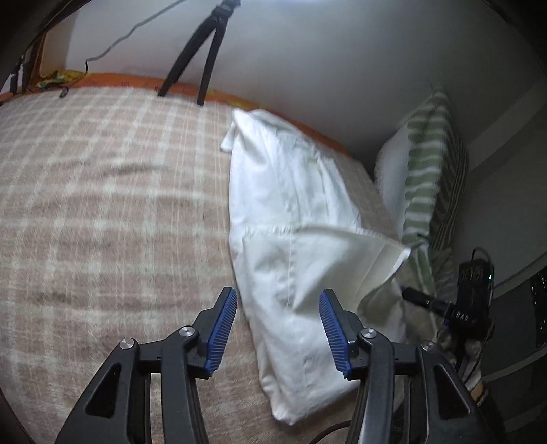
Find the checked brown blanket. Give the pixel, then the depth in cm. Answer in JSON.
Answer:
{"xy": [103, 204], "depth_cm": 14.5}

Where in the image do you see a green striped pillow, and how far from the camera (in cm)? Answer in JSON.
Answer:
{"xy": [427, 184], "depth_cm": 45.3}

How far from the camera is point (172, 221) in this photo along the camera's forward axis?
0.591 feet

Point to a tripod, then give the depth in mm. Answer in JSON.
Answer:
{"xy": [211, 61], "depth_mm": 234}

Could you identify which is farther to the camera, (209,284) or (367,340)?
(209,284)

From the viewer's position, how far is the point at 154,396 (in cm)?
10.1

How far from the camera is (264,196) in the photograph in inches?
9.11

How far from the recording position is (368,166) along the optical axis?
0.626 metres

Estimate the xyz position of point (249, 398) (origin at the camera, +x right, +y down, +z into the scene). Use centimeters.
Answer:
(-2.3, 13.5, 13.8)

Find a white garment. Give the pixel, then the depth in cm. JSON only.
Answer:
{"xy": [290, 212], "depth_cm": 24.1}

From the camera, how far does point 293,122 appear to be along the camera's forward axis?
0.462 m

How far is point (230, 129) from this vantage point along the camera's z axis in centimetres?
29.5

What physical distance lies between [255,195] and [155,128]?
0.167 m

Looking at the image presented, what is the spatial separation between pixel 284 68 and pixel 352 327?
470mm

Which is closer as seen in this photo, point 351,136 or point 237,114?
point 237,114

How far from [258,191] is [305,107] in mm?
353

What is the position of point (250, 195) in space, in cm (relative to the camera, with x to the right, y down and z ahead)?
(-2.8, -4.6, 22.9)

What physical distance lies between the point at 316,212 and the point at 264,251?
0.502 ft

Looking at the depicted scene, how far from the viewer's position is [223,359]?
0.146 meters

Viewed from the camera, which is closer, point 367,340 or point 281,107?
point 367,340

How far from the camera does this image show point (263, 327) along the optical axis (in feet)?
0.509
